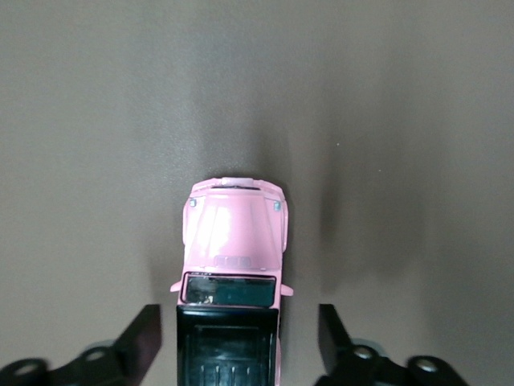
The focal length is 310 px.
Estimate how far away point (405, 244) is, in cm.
15.8
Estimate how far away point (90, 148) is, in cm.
15.2
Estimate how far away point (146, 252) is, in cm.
16.0
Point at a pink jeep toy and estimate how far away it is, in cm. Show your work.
Position in the image: (230, 289)
Endpoints: (178, 281), (281, 281)
Apparent size = 281 - 178 = 103 px
Physical size ~ 4.4 cm
Depth = focal length * physical size / apparent size = 310 * 4.4 / 103 = 13.2 cm
